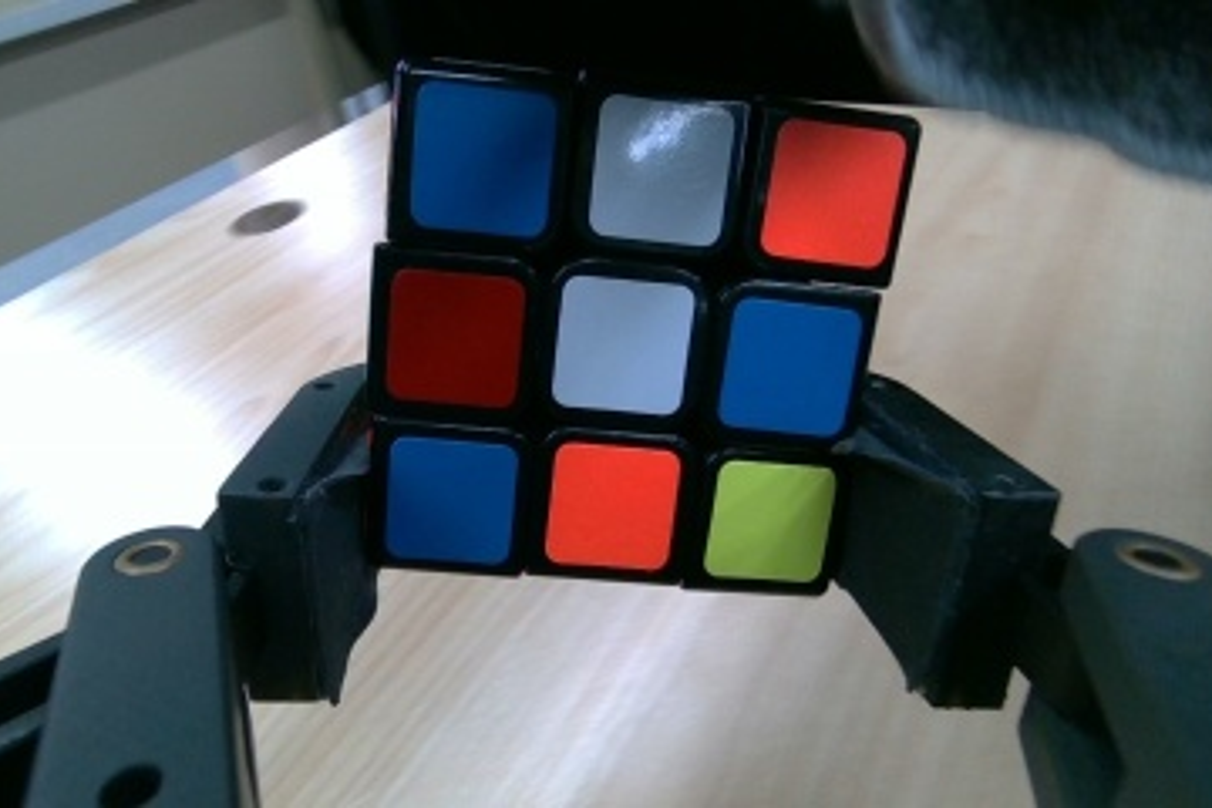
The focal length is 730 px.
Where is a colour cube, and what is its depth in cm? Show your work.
Position in the image: (631, 331)
Edges: (372, 306), (867, 362)
Apparent size = sqrt((867 - 372)^2 + (362 - 306)^2) = 498 px
Physical size: about 5.7 cm
Depth = focal length * physical size / apparent size = 730 * 5.7 / 498 = 8.4 cm
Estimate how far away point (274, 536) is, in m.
0.073
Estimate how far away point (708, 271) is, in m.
0.082
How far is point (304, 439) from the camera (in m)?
0.084
